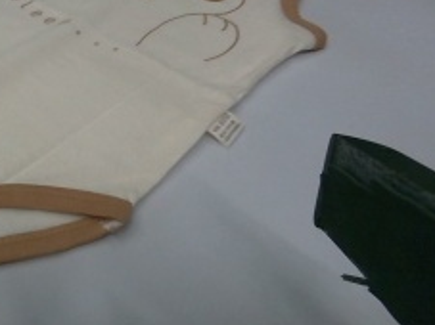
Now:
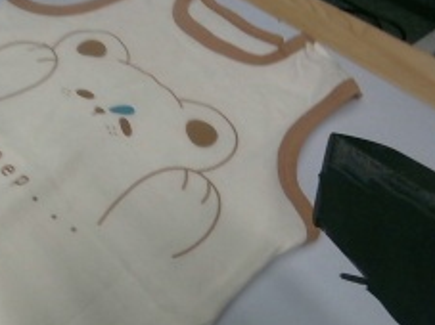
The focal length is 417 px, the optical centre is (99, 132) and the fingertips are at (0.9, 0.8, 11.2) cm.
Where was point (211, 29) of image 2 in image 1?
out of view
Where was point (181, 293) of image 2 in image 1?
[217, 78]
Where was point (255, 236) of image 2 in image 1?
[272, 44]
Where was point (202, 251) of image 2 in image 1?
[229, 56]
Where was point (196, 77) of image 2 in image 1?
out of view
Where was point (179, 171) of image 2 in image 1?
[198, 15]
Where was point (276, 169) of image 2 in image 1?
[281, 10]
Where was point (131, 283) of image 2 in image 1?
[173, 74]
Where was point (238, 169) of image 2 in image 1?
[249, 12]
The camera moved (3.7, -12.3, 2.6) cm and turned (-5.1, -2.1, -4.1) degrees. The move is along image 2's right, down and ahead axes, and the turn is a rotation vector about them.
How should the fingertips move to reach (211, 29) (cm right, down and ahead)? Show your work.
Match in image 1: out of view, so can't triangulate
Depth ~ 34.2 cm
Right of the camera = (x - centre x) * depth / focal length = (211 - 99) * 34.2 / 417 = 9.2 cm
Down from the camera = (y - centre y) * depth / focal length = (29 - 132) * 34.2 / 417 = -8.4 cm
From the fingertips = (right, down, depth) - fingertips = (9.2, -8.4, 34.2) - (0.9, 0.8, 11.2) = (8.3, -9.2, 23.0) cm
Would closing now pinch that exact spot? no
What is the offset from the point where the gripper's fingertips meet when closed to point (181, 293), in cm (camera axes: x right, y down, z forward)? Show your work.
Match in image 1: (217, 78)
Lens distortion: small
Without the rotation = (217, 78) rotated by (5.1, 2.1, 4.1) degrees = (241, 48)
Disparity in y = 48 - 293 = -245 px
Pixels from centre = 48 - 132 = -84 px
Depth = (focal length * move down - pixels from centre * move ahead) / disparity = (417 * (-12.3) - (-84) * 2.6) / (-245) = (-5129.1 - (-218.4)) / (-245) = -4910.7 / (-245) = 20.0 cm
Right of the camera = (x - centre x) * depth / focal length = (181 - 99) * 20.0 / 417 = 3.9 cm
Down from the camera = (y - centre y) * depth / focal length = (293 - 132) * 20.0 / 417 = 7.7 cm
From the fingertips = (right, down, depth) - fingertips = (3.9, 7.7, 20.0) - (0.9, 0.8, 11.2) = (3.0, 6.9, 8.8) cm
Would closing now pinch that exact spot? no
